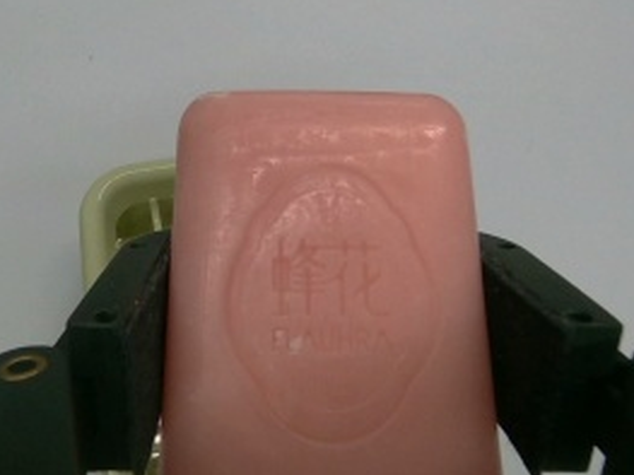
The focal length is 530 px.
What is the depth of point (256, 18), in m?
0.271
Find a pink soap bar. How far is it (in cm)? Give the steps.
Position in the image: (329, 415)
Opposite edges: (169, 309), (480, 309)
Size in the image = 480 - 169 = 311 px
Actual size ≈ 4.8 cm
Distance = focal length * actual size / size in the image = 530 * 4.8 / 311 = 8.2 cm
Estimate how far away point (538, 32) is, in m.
0.278
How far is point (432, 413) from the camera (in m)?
0.076
